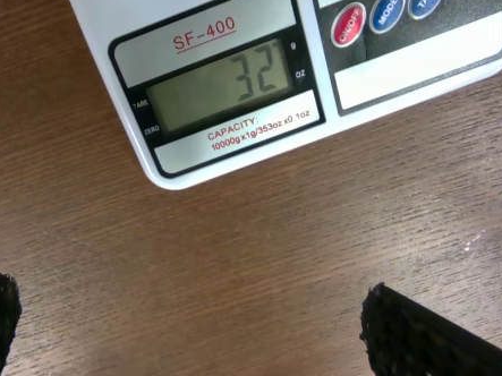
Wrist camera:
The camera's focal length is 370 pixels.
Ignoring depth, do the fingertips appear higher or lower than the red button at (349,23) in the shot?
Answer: The fingertips are lower in the shot.
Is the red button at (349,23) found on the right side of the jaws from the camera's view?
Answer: yes
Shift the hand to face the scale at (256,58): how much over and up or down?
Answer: 22 mm right and 51 mm up should do it.
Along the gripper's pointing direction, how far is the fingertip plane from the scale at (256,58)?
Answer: Approx. 70 mm.
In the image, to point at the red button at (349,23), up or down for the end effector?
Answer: Move up in the image.
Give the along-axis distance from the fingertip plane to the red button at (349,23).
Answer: Approximately 73 mm.
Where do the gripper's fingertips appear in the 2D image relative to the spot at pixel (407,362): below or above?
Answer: The gripper's fingertips appear above the spot at pixel (407,362) in the 2D image.
